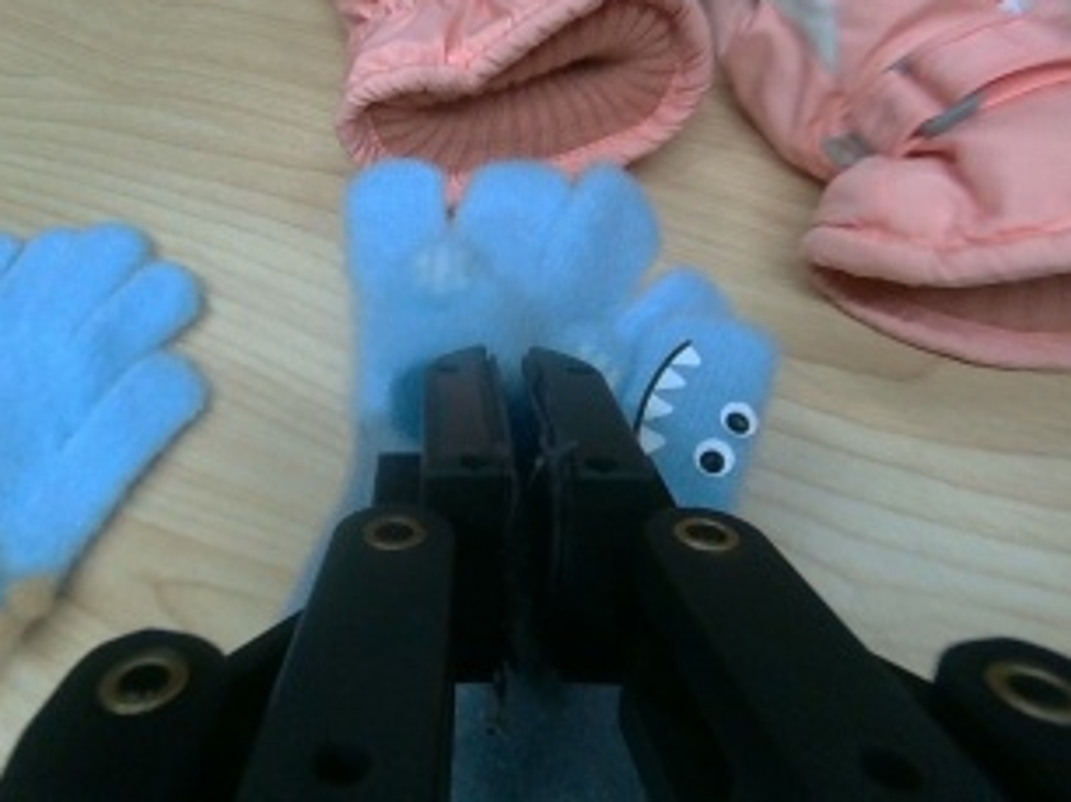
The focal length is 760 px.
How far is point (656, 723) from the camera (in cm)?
7.1
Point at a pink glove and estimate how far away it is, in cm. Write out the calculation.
Position in the image: (526, 57)
Edges: (348, 75), (708, 75)
Span in the image = 708 - 348 = 360 px
Actual span ~ 9.4 cm
Depth = focal length * actual span / span in the image = 760 * 9.4 / 360 = 19.8 cm
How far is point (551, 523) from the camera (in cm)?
8.2
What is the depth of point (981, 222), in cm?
15.7
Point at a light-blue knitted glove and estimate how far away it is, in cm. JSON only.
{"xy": [40, 393], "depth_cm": 18.8}
